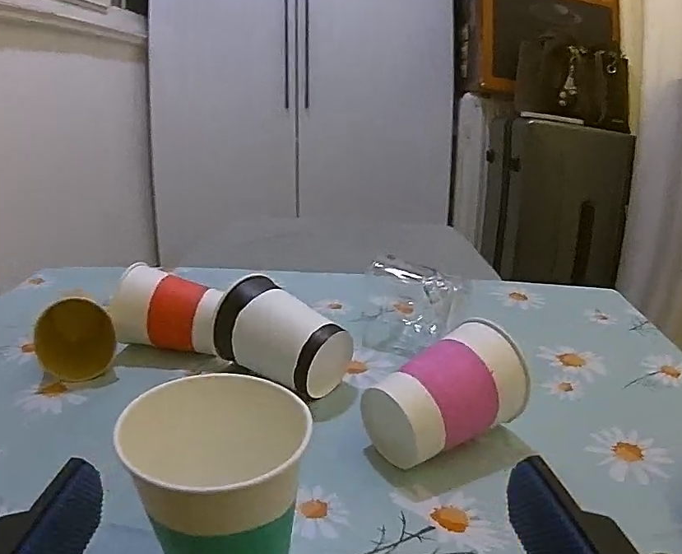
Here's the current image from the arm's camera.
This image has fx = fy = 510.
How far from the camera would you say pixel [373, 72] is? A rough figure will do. Approximately 154 centimetres
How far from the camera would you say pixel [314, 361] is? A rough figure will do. Approximately 34 centimetres
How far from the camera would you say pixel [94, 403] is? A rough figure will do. Approximately 34 centimetres
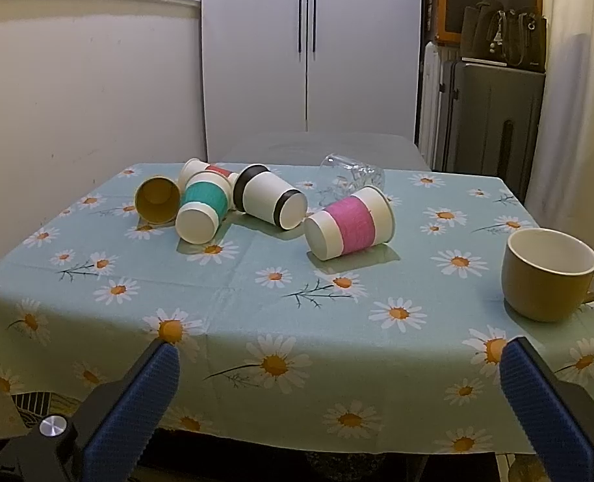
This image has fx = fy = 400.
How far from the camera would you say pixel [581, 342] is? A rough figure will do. Approximately 31 centimetres
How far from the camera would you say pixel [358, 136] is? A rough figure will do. Approximately 115 centimetres
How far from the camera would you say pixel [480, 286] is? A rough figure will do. Approximately 41 centimetres
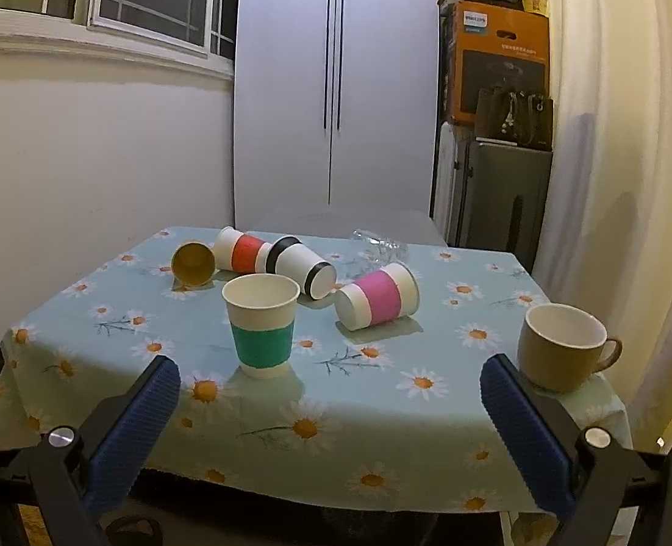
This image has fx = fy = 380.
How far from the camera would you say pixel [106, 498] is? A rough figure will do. Approximately 6 centimetres
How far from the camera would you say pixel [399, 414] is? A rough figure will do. Approximately 33 centimetres
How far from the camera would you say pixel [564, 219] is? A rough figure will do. Approximately 109 centimetres
